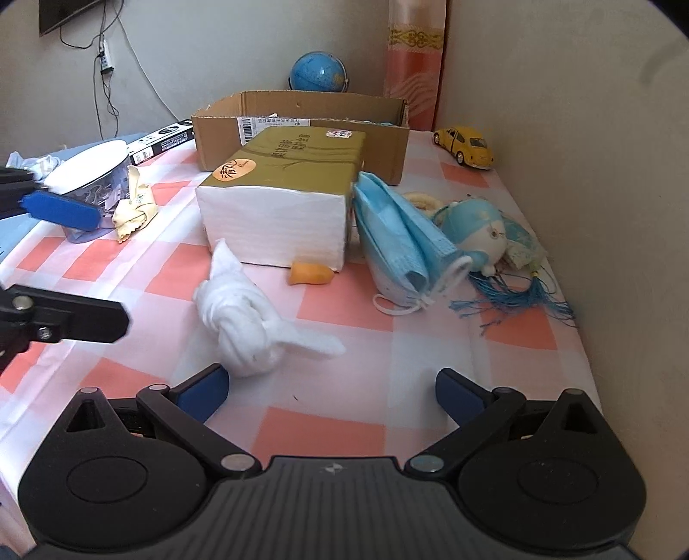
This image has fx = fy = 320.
(1) Give me the depth of the table at pixel (327, 431). Answer in a sentence. Answer "n/a" if you can't see it.
Solution: The z-distance from the camera to the table at pixel (327, 431) is 13.6 cm.
(2) Tell me how far into the scene pixel (463, 147) sits, measured from the camera. Answer in a sentence.
Solution: From the lens, pixel (463, 147) is about 36.4 cm away.
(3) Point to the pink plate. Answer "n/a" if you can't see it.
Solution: n/a
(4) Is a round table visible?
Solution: No
(5) Q: distance between pixel (191, 349) and the box at pixel (302, 119)? Answer in a sentence. Answer "n/a" if you can't see it.
Solution: The direct distance between pixel (191, 349) and the box at pixel (302, 119) works out to 22.9 cm.
